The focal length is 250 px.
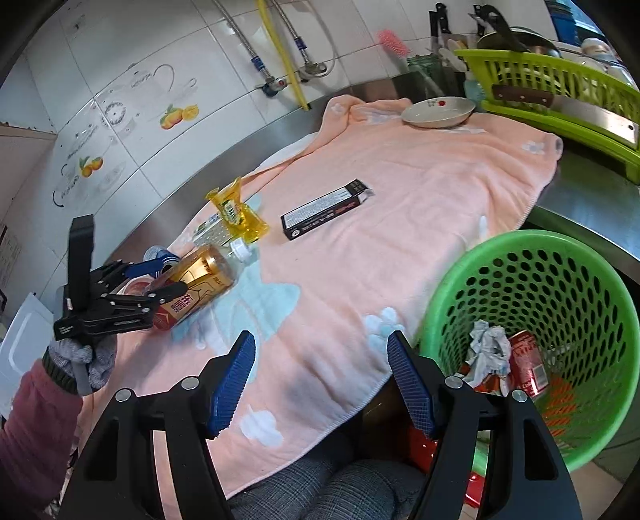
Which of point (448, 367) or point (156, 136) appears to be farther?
point (156, 136)

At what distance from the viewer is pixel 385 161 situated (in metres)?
0.385

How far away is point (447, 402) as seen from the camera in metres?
0.067

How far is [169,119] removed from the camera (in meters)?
0.416

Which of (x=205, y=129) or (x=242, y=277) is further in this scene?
(x=205, y=129)

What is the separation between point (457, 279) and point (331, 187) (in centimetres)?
25.6

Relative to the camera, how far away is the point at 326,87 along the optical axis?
1.929 ft

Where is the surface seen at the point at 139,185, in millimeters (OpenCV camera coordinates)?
(-428, -208, 443)

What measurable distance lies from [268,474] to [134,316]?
0.202m

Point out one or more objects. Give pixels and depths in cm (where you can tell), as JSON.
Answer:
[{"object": "steel counter", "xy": [592, 200]}, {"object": "plate", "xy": [438, 112], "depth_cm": 44.2}, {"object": "green basket", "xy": [540, 280]}, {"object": "red can", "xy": [528, 364]}, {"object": "green dish rack", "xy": [560, 84]}]

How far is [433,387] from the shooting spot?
2.83 inches

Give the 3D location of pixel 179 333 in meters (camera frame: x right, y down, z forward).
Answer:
(-0.202, 0.088, 0.308)

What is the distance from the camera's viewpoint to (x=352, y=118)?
24.22 inches

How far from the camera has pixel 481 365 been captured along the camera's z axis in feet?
0.958

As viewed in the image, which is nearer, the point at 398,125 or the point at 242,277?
the point at 242,277

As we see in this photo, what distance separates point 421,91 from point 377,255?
590 mm

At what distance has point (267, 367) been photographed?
0.217 metres

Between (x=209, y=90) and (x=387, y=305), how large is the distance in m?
0.617
